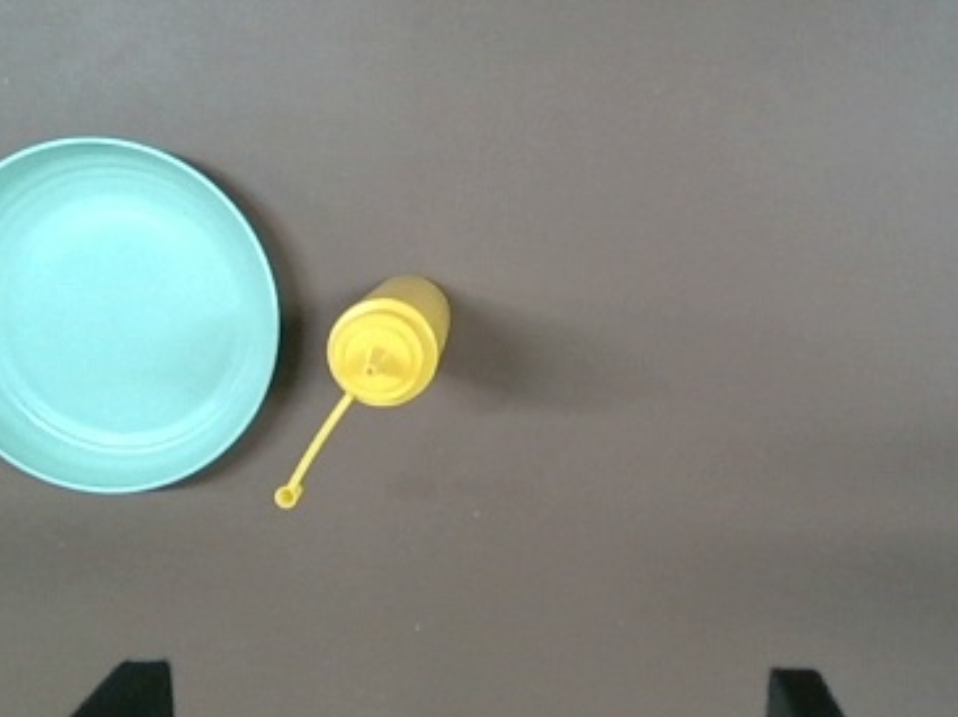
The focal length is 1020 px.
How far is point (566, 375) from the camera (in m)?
0.582
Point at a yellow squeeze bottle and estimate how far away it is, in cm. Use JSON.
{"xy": [386, 349], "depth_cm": 43.1}
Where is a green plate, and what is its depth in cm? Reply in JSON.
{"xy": [100, 291], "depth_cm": 57.4}
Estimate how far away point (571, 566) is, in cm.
59.9
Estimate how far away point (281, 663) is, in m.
0.612
